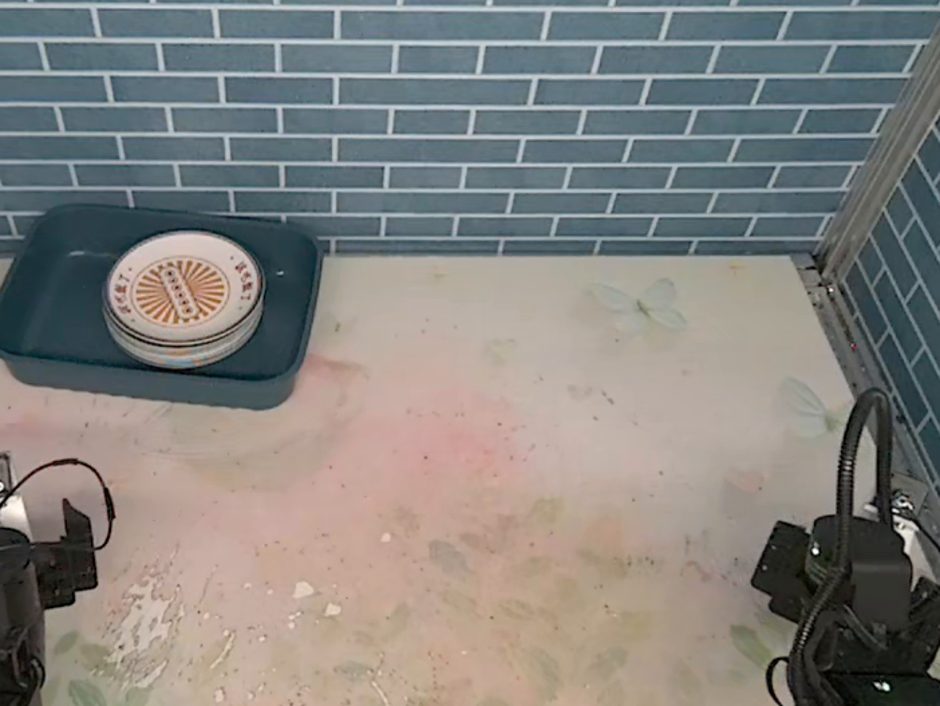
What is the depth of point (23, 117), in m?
1.129
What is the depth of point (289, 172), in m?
1.191
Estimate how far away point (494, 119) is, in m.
1.126
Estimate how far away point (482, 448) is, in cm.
106.7
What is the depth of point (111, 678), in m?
0.899
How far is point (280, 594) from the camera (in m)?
0.959
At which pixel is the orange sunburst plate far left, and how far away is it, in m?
(178, 298), 1.130 m
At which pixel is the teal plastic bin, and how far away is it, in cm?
(51, 338), 116.3 cm
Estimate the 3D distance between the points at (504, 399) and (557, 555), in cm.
20.0
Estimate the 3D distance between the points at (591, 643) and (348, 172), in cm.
59.7
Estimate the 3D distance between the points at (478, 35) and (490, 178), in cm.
19.9
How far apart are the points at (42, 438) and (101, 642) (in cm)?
25.7
